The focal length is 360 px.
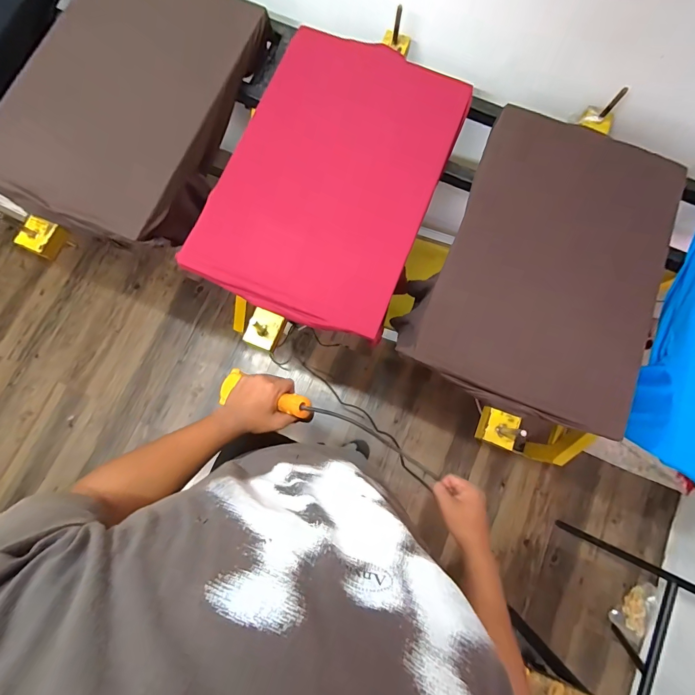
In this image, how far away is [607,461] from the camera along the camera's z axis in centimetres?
145.1

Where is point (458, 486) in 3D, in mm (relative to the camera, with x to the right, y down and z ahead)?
(192, 240, 618)

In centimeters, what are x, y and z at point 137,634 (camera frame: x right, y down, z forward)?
(-10.1, 13.8, 17.3)

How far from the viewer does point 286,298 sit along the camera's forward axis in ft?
2.28

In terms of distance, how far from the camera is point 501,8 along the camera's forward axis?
0.77m

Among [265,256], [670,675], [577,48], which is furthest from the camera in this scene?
[670,675]

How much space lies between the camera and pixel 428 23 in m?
0.82

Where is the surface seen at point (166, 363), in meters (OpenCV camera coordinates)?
(-0.756, 0.068, 1.493)

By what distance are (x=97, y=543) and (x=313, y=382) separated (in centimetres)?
128.3

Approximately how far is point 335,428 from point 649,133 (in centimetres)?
128.7

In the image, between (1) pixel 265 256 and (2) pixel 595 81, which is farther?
(2) pixel 595 81

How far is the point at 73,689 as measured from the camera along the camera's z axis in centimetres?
14.9

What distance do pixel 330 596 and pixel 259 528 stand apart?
0.223ft

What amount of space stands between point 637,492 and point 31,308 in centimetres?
261.7

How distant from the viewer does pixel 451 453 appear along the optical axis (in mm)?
1447

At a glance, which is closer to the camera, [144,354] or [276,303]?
[276,303]

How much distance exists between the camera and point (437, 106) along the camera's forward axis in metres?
0.76

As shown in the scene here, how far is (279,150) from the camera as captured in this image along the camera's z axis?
2.315 ft

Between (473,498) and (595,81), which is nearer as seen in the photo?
(473,498)

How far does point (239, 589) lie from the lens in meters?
0.21

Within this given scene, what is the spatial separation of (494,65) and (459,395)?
1.05 metres

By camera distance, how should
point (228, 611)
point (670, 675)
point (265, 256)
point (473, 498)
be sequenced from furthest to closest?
point (670, 675) > point (265, 256) > point (473, 498) > point (228, 611)

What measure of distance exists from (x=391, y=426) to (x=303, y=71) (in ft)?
3.92
